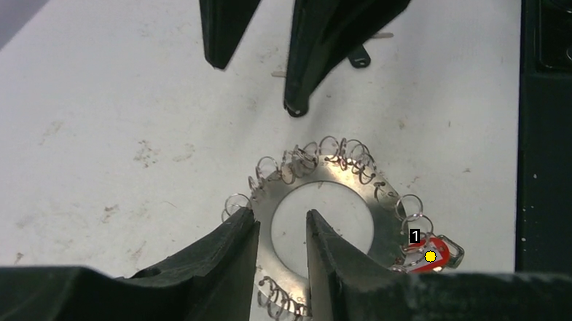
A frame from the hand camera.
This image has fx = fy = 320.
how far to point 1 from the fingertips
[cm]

15.0 centimeters

